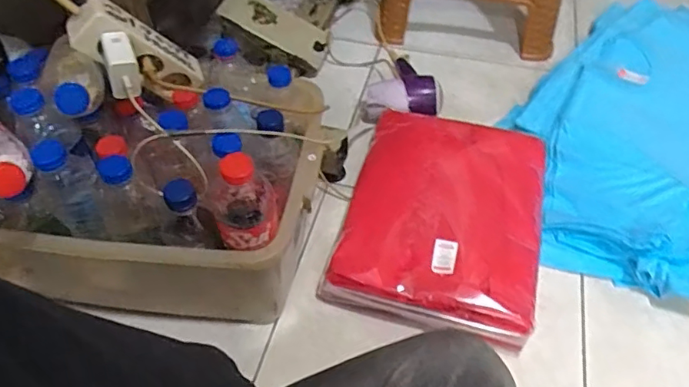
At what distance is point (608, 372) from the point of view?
0.667m

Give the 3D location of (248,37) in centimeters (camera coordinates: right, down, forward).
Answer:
(-16.9, -27.6, 95.1)

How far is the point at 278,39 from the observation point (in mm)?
1018

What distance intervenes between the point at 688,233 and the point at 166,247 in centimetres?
66.2

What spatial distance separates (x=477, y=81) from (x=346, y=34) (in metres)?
0.285

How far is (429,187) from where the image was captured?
0.761m

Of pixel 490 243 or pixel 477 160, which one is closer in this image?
pixel 490 243

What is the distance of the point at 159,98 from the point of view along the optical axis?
645 mm

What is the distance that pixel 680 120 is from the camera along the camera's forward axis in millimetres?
869

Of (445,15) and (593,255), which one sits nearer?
(593,255)

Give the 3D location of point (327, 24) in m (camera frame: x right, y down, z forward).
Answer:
(-0.037, -0.360, 1.147)

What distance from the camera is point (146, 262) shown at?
569 millimetres

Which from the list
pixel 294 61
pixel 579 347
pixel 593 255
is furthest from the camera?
pixel 294 61

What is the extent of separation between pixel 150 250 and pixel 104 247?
0.050 m

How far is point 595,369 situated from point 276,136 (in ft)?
1.585

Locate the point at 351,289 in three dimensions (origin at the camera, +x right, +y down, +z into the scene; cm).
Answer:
(0.8, 12.3, 69.5)

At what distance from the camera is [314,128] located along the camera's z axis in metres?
0.709

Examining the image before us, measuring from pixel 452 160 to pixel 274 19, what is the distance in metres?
0.447

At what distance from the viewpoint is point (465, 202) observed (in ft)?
2.444

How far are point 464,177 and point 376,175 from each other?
13.5 cm

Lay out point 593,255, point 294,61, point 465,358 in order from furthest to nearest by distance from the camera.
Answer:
point 294,61 → point 593,255 → point 465,358

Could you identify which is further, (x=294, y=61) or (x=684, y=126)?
(x=294, y=61)

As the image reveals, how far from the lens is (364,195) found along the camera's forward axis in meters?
0.810
